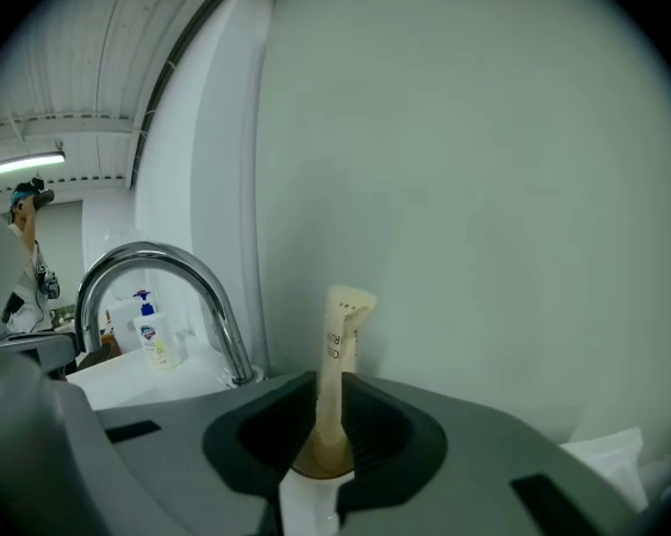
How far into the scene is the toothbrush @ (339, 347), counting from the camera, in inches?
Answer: 5.1
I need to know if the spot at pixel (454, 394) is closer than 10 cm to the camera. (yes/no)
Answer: No
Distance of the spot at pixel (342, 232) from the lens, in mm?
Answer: 321
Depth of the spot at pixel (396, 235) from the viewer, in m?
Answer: 0.275
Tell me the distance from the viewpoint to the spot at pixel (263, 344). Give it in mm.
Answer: 466
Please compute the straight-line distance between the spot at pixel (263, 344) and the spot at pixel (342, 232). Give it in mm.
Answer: 385
